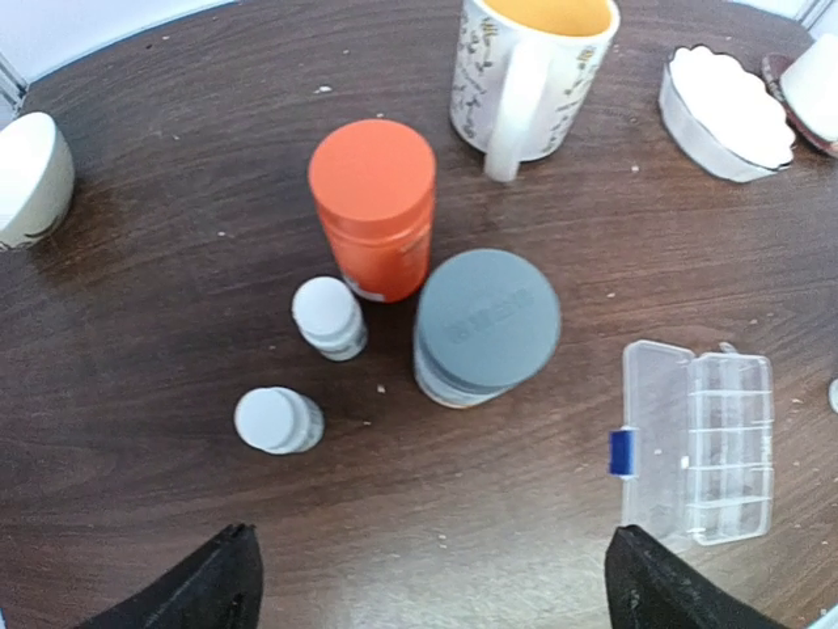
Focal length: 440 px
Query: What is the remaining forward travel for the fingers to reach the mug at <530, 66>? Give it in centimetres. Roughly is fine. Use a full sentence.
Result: The axial distance from the jaws to the mug at <530, 66> is 16 cm.
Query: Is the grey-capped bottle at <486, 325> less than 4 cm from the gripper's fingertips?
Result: No.
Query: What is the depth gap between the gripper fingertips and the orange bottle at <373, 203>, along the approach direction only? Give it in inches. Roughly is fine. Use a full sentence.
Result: The orange bottle at <373, 203> lies ahead of the gripper tips, along the gripper axis, by 4 in.
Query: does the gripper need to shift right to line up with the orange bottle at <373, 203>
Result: No.
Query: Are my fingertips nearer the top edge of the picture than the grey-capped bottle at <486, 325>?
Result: No.
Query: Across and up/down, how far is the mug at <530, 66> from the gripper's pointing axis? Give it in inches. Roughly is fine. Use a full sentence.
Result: The in-plane displacement from the gripper axis to the mug at <530, 66> amounts to 2 in right and 5 in up.
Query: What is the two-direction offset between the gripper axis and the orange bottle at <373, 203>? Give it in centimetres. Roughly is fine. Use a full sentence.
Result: To line the gripper up with the orange bottle at <373, 203> in its own frame, it should move 2 cm left and 6 cm up.
